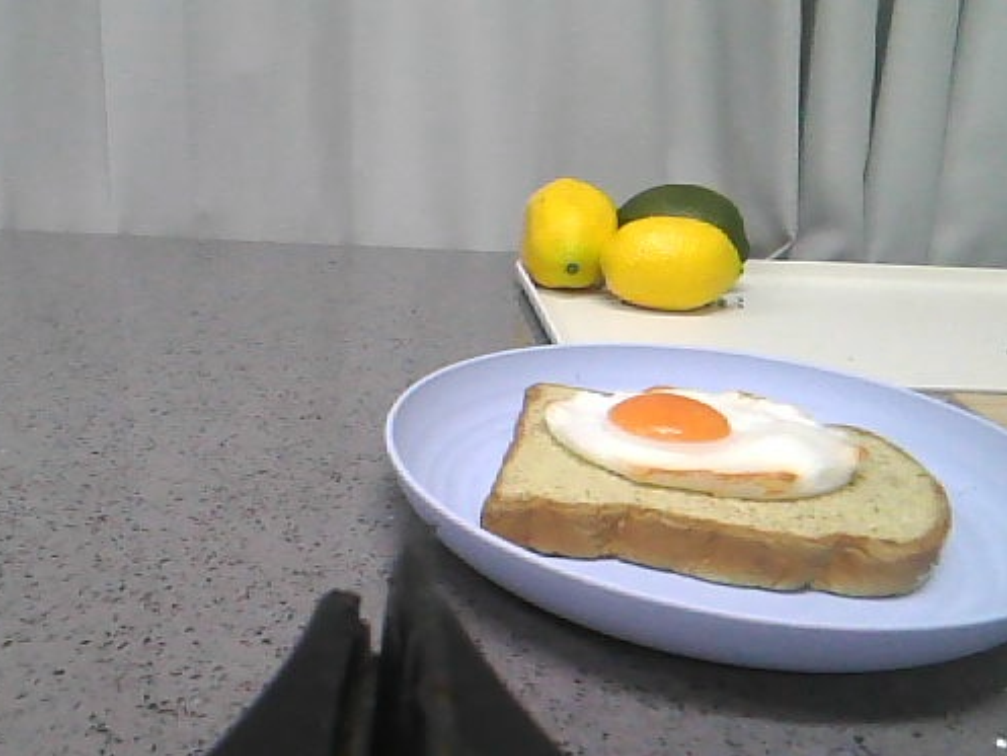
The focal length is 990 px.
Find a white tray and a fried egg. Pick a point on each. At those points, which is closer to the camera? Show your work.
White tray: at (880, 325), depth ≈ 60.0 cm
Fried egg: at (714, 452), depth ≈ 31.9 cm
Comparison: 31.9 < 60.0
Closer: fried egg
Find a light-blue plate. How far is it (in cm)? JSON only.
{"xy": [454, 455], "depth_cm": 36.8}
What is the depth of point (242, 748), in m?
0.083
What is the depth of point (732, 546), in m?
0.293
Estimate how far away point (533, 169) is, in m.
0.745
